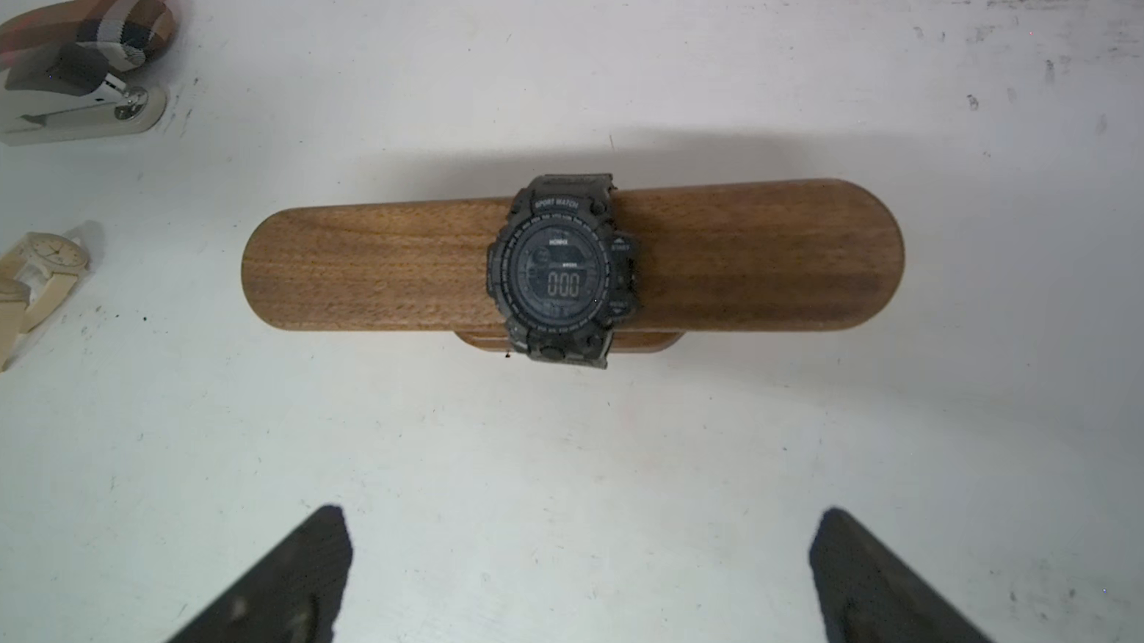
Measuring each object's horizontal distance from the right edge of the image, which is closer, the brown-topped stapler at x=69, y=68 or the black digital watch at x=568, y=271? the black digital watch
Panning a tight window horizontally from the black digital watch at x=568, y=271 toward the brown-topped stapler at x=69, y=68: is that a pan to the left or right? left
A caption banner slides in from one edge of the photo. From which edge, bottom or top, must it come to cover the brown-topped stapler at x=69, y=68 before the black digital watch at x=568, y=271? top
